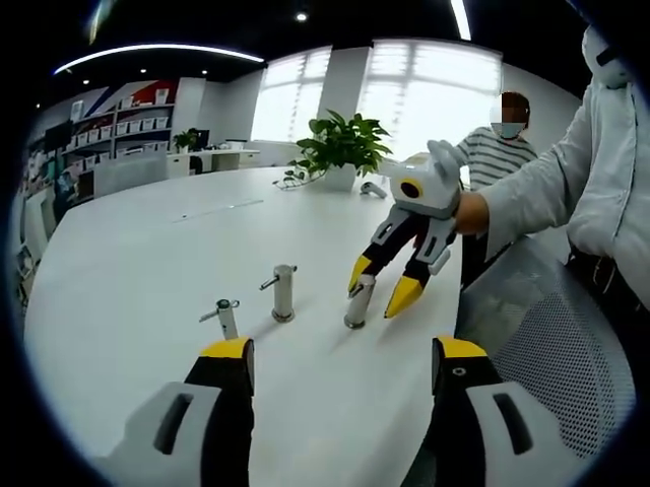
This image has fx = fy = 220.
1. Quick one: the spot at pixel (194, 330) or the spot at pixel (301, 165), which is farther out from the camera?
The spot at pixel (301, 165)
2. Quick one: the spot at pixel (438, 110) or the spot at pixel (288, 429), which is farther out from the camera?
The spot at pixel (438, 110)
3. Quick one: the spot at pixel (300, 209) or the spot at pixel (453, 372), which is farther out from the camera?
The spot at pixel (300, 209)
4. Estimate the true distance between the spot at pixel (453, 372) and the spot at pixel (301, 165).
34.5 in
